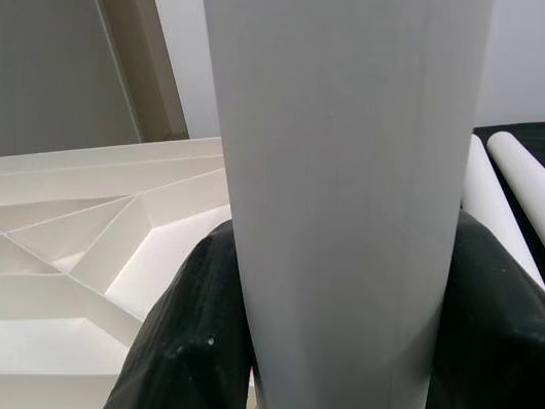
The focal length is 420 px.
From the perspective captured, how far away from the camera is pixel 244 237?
0.061m

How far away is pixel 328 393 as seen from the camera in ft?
0.221

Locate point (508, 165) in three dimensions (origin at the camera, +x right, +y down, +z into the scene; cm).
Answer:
(19.9, -3.3, 33.9)

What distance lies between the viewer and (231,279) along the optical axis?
6.6 centimetres

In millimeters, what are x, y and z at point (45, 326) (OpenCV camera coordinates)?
(-130, 70, 247)

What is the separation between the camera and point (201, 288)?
0.207 feet

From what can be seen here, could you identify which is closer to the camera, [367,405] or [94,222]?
[367,405]

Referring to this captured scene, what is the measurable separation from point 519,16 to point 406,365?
43.0 centimetres

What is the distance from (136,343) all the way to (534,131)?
46.8cm

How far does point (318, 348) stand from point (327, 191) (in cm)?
2.5

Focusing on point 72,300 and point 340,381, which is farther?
point 72,300

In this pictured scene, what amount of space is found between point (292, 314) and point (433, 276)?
0.069 feet

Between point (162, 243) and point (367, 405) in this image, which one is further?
point (162, 243)

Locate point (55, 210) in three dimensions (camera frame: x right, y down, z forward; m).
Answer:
(-0.177, 0.004, 0.349)

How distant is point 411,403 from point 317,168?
0.045m

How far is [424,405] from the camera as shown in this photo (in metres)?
0.071

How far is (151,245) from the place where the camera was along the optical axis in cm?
31.8

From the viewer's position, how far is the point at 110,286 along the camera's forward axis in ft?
0.918

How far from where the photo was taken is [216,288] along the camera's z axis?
63 millimetres

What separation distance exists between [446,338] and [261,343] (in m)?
0.029

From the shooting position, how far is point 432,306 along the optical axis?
6.1 centimetres
